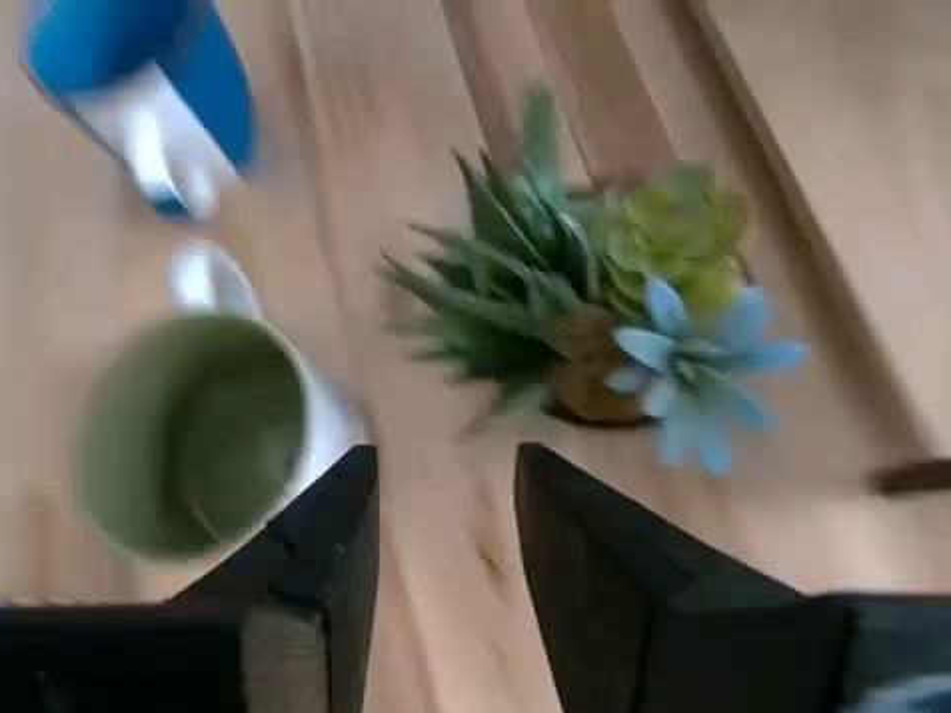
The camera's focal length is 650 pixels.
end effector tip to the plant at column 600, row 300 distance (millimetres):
132
